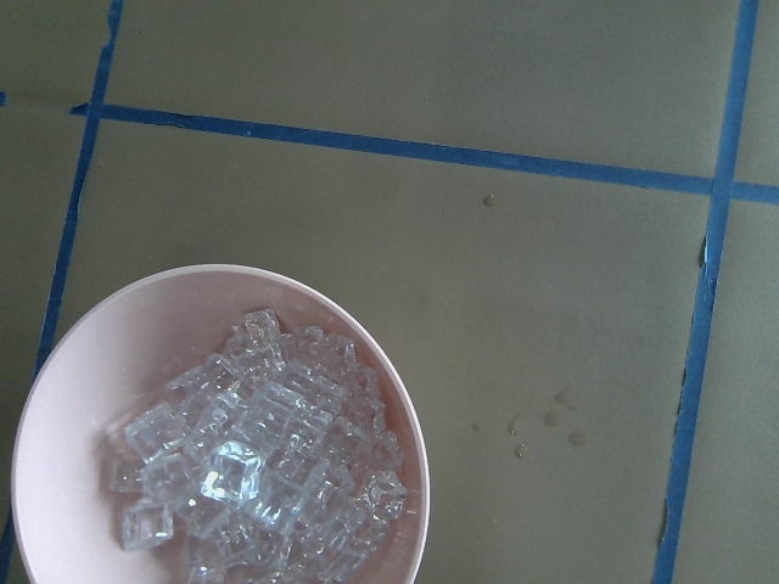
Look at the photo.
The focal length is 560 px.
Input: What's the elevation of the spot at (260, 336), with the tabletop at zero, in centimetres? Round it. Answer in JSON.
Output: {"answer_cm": 4}
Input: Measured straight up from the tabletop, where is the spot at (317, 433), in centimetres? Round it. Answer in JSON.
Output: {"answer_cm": 5}
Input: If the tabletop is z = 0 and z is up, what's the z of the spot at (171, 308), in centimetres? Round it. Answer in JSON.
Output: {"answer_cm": 7}
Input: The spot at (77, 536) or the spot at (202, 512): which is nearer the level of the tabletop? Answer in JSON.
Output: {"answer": "spot at (202, 512)"}
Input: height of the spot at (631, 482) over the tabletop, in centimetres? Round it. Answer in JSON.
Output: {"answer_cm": 0}
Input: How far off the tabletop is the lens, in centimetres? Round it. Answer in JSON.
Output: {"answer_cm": 34}
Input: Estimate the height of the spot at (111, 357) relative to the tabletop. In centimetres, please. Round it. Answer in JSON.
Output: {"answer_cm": 7}
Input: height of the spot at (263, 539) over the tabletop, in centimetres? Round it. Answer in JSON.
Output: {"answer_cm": 4}
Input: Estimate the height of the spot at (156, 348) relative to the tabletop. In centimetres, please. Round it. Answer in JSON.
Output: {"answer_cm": 5}
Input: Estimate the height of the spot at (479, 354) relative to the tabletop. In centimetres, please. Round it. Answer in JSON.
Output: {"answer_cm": 0}
